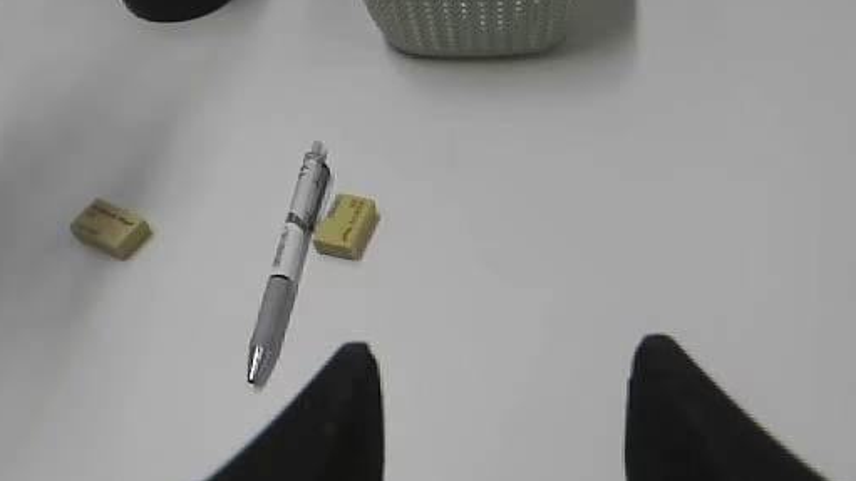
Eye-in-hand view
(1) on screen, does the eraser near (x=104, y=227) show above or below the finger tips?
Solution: Above
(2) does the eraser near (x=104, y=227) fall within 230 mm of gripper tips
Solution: No
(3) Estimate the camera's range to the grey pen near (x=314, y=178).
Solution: 429 mm
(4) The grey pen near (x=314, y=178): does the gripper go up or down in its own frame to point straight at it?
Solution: Down
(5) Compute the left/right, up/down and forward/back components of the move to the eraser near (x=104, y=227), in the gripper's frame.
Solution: Left by 194 mm, down by 94 mm and forward by 279 mm
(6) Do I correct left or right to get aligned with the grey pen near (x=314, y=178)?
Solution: Left
